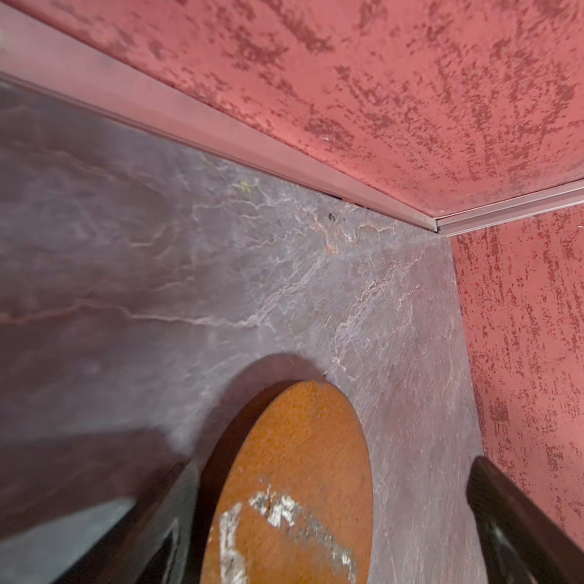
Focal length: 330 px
Relative to the gripper's current aim, how far over and up or down is the brown wooden disc? -> left 0.014 m, down 0.039 m
What is the remaining forward travel for the fingers to reach the brown wooden disc? -> 0.013 m
